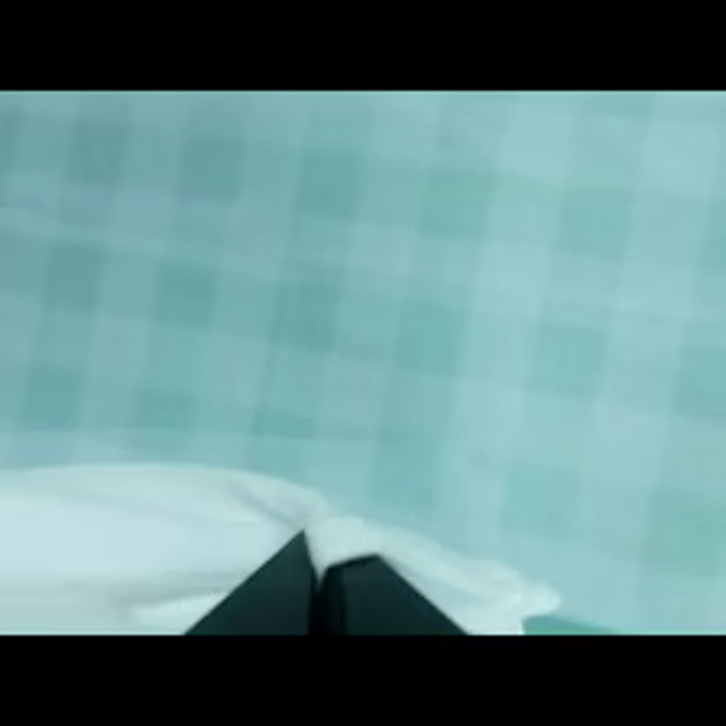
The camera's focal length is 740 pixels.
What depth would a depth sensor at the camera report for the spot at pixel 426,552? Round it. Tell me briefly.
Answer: Around 45cm.
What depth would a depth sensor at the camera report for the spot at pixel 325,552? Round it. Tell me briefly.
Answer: Around 18cm.
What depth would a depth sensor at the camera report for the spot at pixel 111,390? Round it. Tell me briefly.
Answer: Around 49cm.
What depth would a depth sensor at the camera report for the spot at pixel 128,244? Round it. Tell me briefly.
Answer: Around 50cm.
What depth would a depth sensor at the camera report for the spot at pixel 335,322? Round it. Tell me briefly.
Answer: Around 47cm.
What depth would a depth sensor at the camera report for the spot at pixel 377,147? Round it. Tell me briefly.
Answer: Around 47cm.
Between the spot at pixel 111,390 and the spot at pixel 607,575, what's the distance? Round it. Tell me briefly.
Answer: Approximately 33cm.
